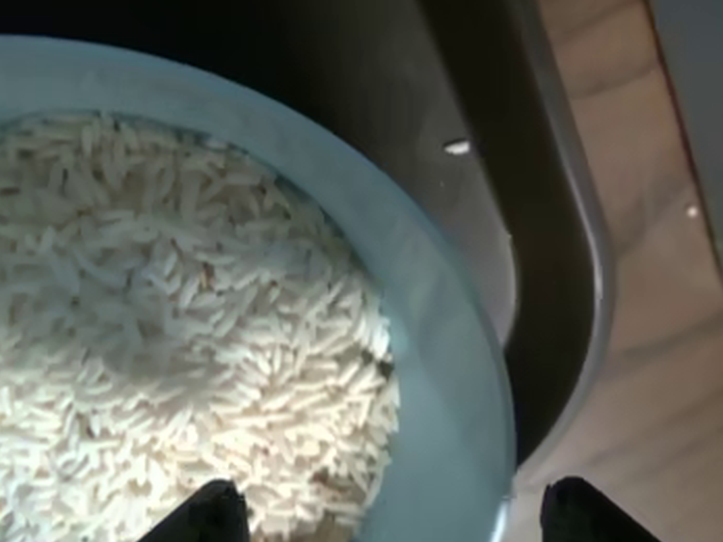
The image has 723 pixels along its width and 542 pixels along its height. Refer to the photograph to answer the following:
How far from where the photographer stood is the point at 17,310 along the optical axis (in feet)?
0.37

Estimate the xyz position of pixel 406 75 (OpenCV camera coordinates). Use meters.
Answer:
(0.008, -0.035, 0.122)

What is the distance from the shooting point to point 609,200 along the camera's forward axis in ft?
0.47

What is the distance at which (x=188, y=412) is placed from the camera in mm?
118

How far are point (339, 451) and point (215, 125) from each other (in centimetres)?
6.2

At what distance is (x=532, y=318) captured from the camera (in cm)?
14.2

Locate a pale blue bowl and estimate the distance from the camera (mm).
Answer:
(435, 389), 110 mm

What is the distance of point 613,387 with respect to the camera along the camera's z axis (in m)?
0.16

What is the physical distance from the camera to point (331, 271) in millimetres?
116

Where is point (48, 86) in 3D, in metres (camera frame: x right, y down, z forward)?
(-0.038, -0.022, 0.083)

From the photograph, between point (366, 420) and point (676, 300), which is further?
point (676, 300)

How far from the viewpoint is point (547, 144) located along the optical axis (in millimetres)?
121

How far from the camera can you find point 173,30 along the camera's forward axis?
0.11m

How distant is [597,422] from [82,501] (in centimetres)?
11.5

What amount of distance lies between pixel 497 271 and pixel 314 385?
4.6 centimetres

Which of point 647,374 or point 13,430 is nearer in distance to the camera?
point 13,430

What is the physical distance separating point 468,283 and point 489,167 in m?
0.05

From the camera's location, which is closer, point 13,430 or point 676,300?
point 13,430
